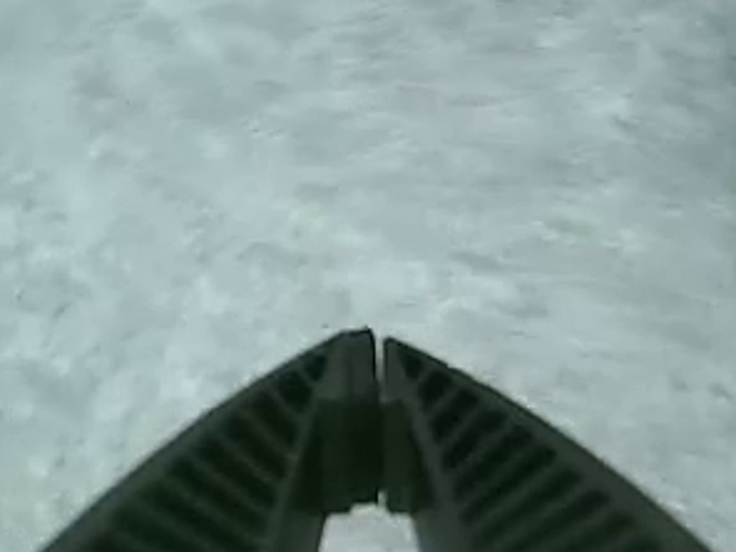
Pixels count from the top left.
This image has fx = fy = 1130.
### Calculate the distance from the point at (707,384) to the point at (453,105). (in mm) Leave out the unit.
71

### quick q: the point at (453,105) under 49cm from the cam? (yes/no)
yes

